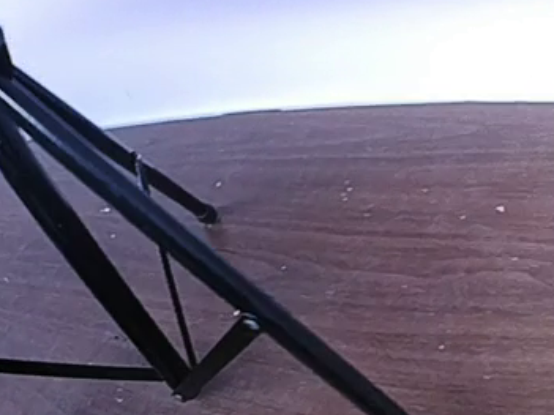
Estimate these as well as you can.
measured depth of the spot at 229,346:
24.2 cm
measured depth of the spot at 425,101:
57.5 cm
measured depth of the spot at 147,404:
36.4 cm
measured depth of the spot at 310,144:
55.7 cm
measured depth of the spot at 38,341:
45.2 cm
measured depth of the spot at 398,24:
53.1 cm
